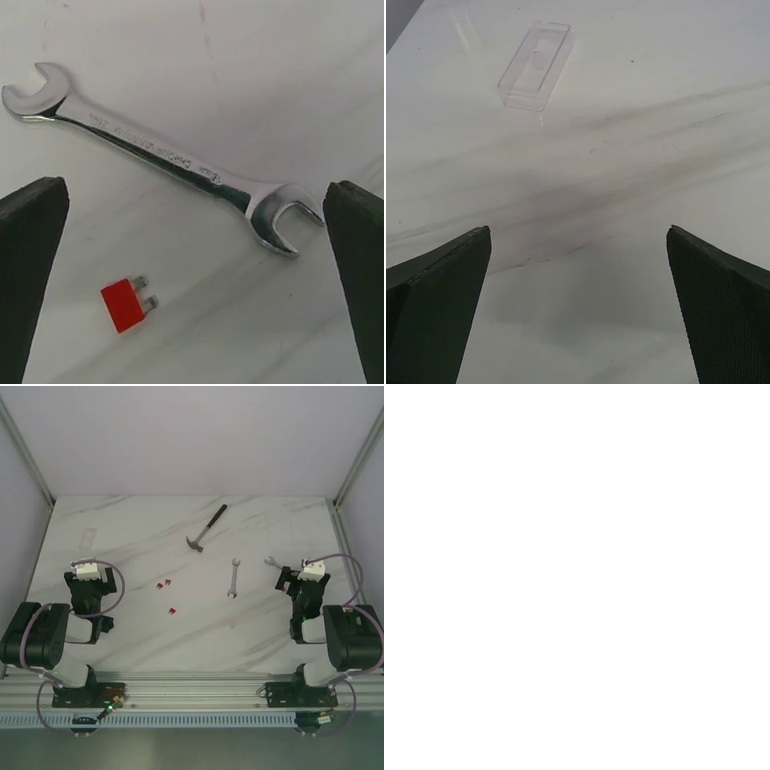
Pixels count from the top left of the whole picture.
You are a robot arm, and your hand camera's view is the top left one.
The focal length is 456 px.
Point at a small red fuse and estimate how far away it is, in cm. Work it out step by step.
Pixel: (124, 304)
Edges: (119, 281), (140, 322)
Size in the image = √((140 − 119)² + (322 − 281)²) = 46 px
Actual size ≈ 1.9 cm
Depth = focal length × actual size / size in the image = 456 × 1.9 / 46 = 18.8 cm
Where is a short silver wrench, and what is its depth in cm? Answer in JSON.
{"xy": [161, 158], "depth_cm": 22.0}
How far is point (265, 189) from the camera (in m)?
0.21
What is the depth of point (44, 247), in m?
0.13
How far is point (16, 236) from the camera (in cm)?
11.0
